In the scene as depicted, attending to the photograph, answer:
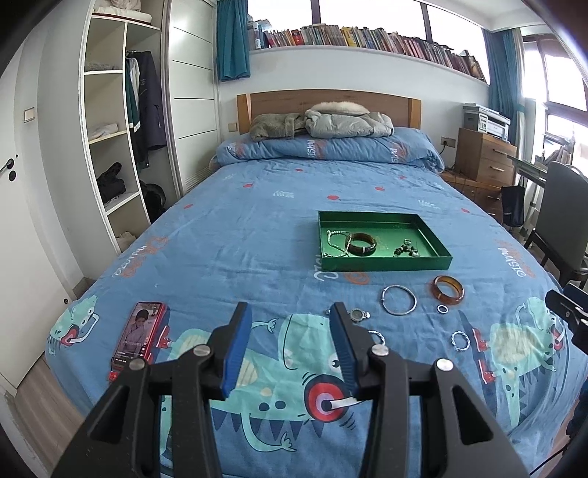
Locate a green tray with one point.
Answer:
[437, 254]

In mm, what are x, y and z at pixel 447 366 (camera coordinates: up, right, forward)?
(-44, 58, 61)

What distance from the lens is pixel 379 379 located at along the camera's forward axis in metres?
0.065

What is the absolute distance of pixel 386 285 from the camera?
0.399m

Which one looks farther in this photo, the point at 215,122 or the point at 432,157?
the point at 215,122

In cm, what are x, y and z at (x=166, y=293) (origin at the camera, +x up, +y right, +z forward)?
(-9.6, -26.1, 41.4)

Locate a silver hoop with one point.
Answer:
(399, 304)

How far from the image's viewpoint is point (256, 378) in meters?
0.275

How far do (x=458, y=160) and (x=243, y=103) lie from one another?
2.012 metres

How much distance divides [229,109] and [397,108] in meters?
1.454

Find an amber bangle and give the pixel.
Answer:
[447, 289]

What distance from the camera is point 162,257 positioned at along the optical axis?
52.3 centimetres

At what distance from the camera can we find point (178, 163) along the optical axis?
1.308m

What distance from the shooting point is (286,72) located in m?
1.463

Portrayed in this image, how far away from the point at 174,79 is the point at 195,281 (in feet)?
4.742

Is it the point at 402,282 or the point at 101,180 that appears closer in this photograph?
the point at 402,282

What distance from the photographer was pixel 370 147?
1.269 m

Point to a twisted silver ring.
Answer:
[460, 340]

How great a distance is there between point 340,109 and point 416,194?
0.874m

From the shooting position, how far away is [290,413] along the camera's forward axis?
0.756 ft

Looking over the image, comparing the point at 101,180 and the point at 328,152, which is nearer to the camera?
the point at 101,180

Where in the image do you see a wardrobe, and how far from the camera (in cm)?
(110, 147), 89.7 cm

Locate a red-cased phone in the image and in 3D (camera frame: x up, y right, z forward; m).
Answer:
(140, 335), at (-0.160, -0.276, 0.324)
